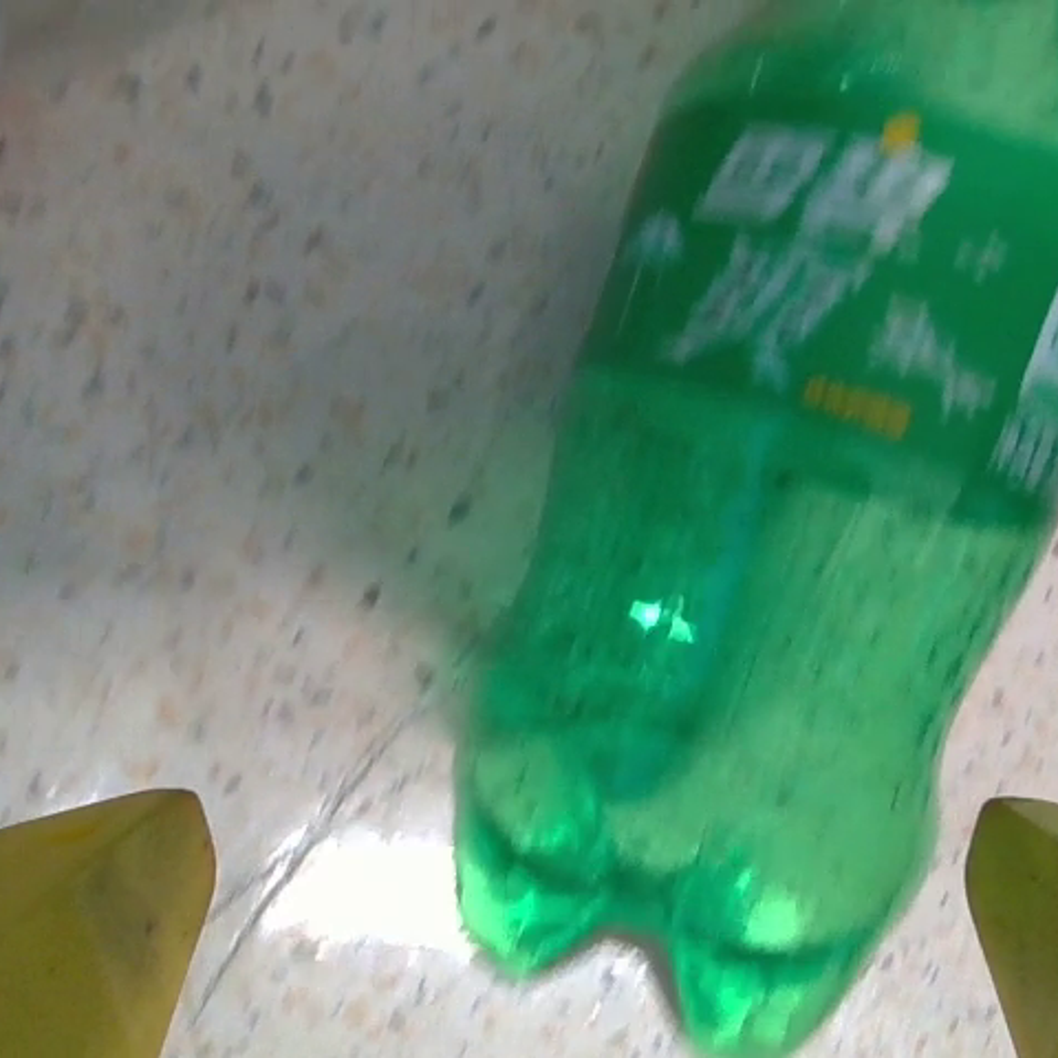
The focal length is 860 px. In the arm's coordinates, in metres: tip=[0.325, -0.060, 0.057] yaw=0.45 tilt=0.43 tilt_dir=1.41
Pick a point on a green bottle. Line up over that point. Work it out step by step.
Green bottle: at (895, 225)
Where the gripper would land: (565, 803)
Error right in the picture ≈ 0.027 m
Error up in the picture ≈ 0.063 m
Picture right, in the arm's axes = (cos(yaw), sin(yaw)) = (cos(0.45), sin(0.45)) = (0.900, 0.435)
Picture up, in the arm's axes = (-sin(yaw), cos(yaw)) = (-0.435, 0.900)
Move = error right × picture right + error up × picture up = 0.027 × (0.900, 0.435) + 0.063 × (-0.435, 0.900) = (-0.003, 0.068) m
New position = tip + move = (0.325, -0.060) + (-0.003, 0.068) = (0.322, 0.008) m
Distance to move = √((-0.003)² + 0.068²) = 0.068 m
Lined up to begin with (within 0.02 m)? 0.068 ≥ 0.02, so no
